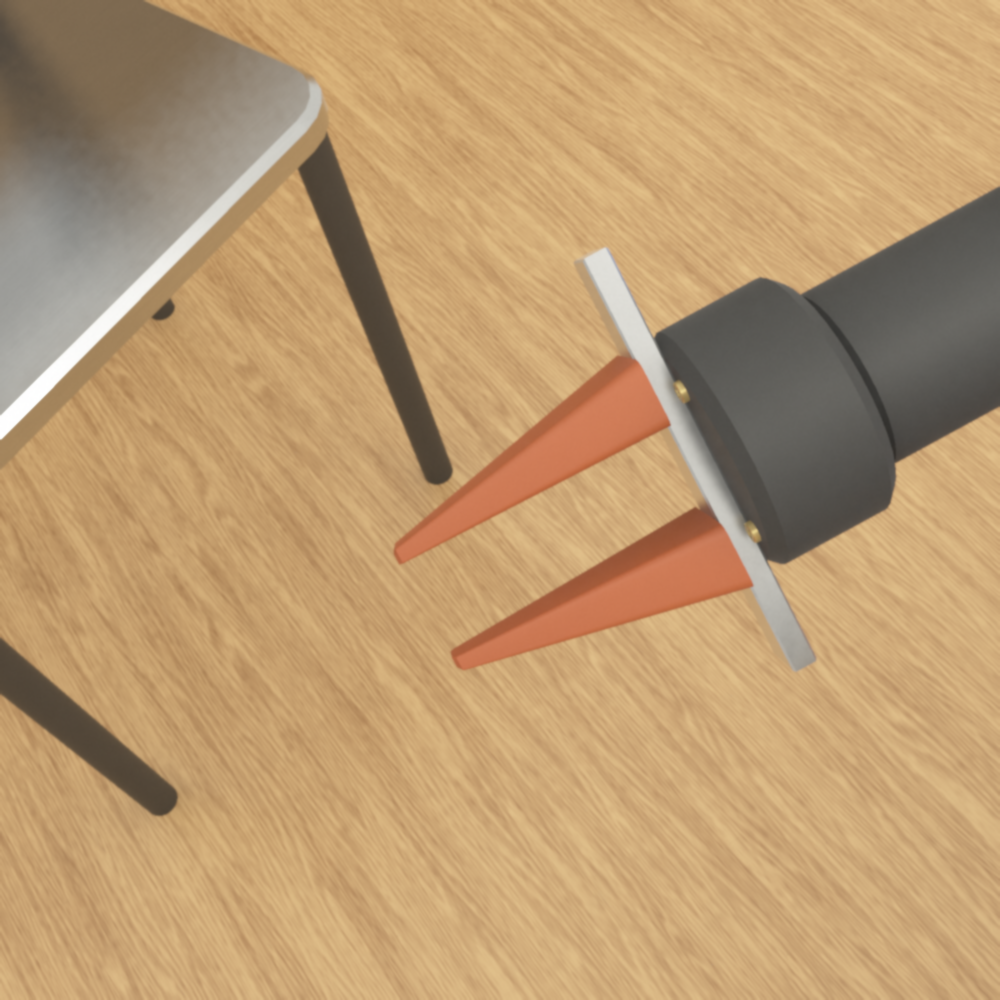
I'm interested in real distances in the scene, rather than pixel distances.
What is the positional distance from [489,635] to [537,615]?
0.01 metres

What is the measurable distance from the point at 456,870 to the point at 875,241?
0.72 m

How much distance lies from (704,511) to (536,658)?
86.0 centimetres

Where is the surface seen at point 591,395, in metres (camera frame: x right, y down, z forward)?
(0.019, -0.022, 0.283)

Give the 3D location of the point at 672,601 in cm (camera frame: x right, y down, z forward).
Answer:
(3.7, 2.2, 29.0)

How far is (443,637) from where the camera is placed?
1.18 m

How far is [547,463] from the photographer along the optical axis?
28.5cm

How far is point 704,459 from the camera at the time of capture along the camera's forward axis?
0.950 feet

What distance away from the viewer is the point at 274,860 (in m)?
1.10

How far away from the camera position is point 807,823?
3.424 feet

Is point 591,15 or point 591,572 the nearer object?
point 591,572

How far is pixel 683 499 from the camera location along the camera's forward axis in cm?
120.5

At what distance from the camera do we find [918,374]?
277 mm

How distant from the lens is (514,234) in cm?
139.5

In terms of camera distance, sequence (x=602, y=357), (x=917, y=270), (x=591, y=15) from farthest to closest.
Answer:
1. (x=591, y=15)
2. (x=602, y=357)
3. (x=917, y=270)

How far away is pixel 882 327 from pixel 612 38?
4.366 feet

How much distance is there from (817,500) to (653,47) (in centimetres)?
132.7

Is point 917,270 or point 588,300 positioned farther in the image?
point 588,300

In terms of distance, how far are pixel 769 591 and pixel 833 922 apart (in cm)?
79.0

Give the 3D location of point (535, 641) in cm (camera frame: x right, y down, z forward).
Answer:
(0.8, 3.1, 29.3)

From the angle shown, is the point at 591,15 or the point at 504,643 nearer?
the point at 504,643

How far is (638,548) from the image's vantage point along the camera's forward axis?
0.30 metres

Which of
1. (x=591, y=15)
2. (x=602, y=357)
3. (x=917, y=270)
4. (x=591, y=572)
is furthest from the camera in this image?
(x=591, y=15)
